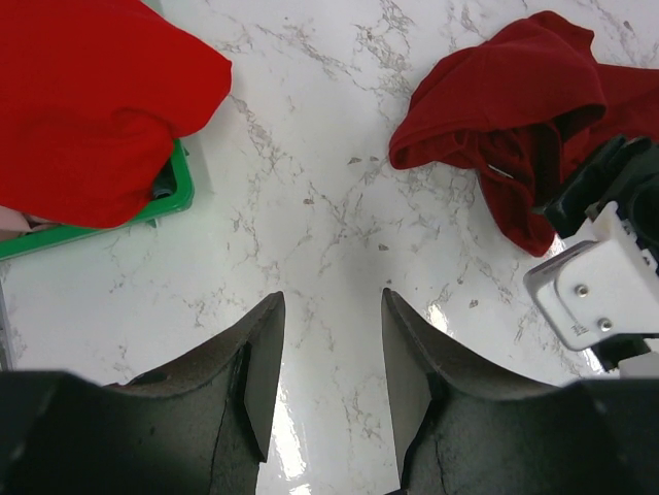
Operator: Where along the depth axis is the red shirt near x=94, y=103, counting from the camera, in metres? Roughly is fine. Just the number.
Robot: 0.26
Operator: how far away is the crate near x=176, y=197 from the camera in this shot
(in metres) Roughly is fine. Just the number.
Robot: 0.32
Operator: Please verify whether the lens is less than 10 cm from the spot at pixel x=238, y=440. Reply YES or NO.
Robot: YES
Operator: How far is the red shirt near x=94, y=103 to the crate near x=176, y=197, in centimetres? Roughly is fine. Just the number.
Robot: 9
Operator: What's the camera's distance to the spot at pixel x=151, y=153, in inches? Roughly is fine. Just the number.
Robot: 12
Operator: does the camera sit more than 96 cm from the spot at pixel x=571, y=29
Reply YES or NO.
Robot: NO
